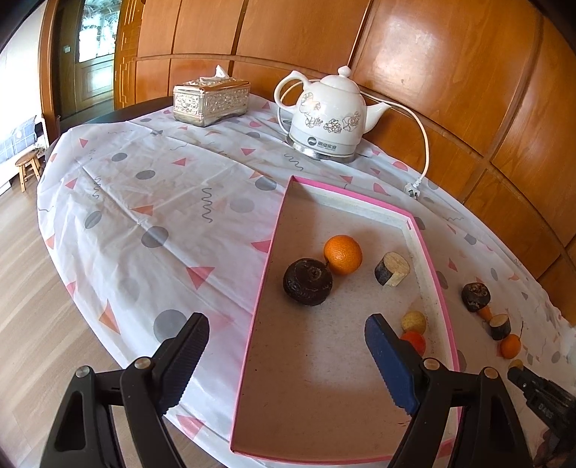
Q: Guess how far point (285, 154) is from the lens.
(A) 44.2 in (B) 16.0 in (C) 31.5 in (D) 22.5 in
A: B
Q: Depth estimate for point (283, 95), please.
(A) 35.7 in (B) 18.7 in
A: B
Q: How far away does point (329, 307) sit from the point where this was shot?
(A) 2.0 in (B) 7.8 in (C) 1.0 in (D) 4.0 in
A: B
Q: Would point (370, 261) be more than 4 in from the camera in this shot?
(A) No (B) Yes
A: B
Q: Is point (220, 308) more in the foreground than point (471, 182)?
(A) Yes (B) No
A: A
Q: What's the depth to point (267, 373)?
(A) 5.7 in (B) 3.2 in
A: A
Q: Find the distance between point (285, 154) and point (283, 95).
(A) 11.6 in (B) 7.6 in (C) 5.0 in
A: B
